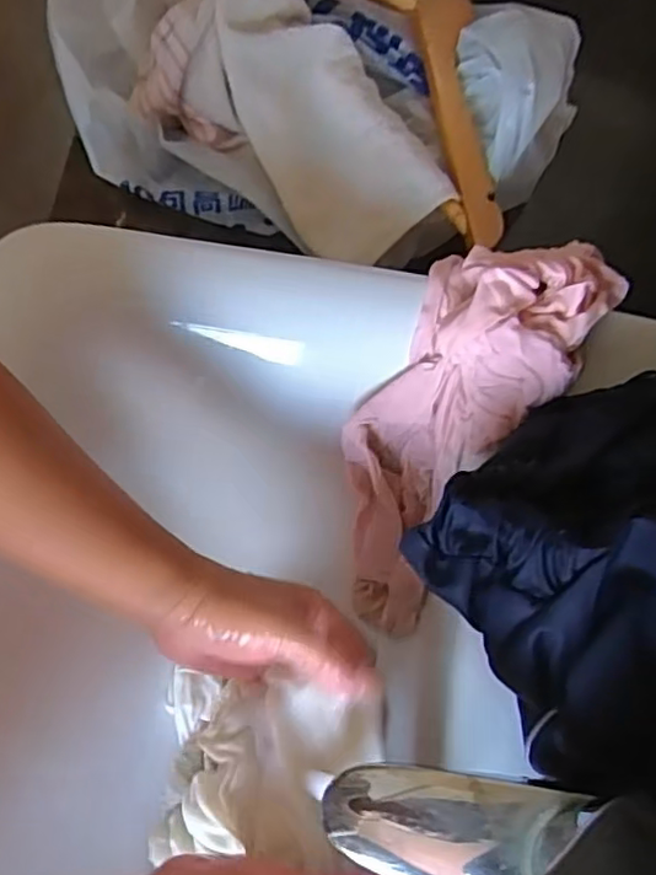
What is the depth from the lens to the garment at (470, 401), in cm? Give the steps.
Edge pixels: (586, 243), (358, 614)
Actual size across the view ≈ 25.2 cm
Size in the image = √((586 − 358)² + (614 − 243)²) = 435 px
Focal length ≈ 710 px
Depth = focal length × actual size ÷ size in the image = 710 × 25.2 ÷ 435 = 41.1 cm
